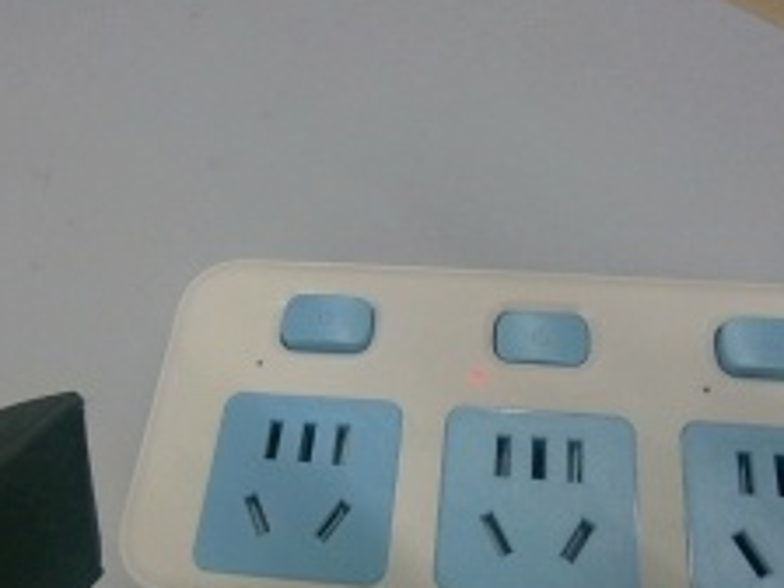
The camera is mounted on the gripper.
Sweeping your gaze from the left side of the picture, which of the power strip or the socket block seen at column 299, row 495 would you notice earlier?
Answer:
the socket block
If this image had been mistakenly mirrored left-to-right, on which side of the socket block seen at column 299, row 495 would the power strip appear, left or right?
Answer:
left
